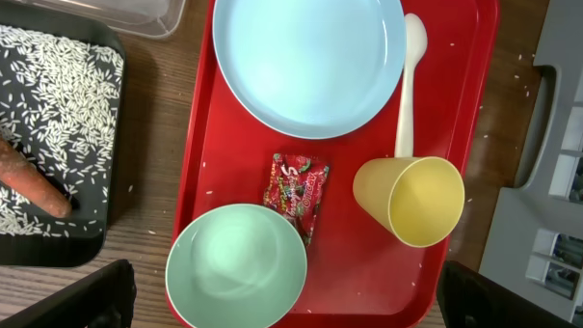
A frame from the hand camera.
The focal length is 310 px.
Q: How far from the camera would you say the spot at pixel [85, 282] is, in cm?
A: roughly 7.5 cm
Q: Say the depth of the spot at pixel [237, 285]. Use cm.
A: roughly 30.9 cm
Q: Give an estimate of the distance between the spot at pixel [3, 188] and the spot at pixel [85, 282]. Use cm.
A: roughly 25.3 cm
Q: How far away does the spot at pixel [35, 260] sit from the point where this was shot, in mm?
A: roughly 237 mm
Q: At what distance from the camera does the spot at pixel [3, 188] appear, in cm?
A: roughly 24.9 cm
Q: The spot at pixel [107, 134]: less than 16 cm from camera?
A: no
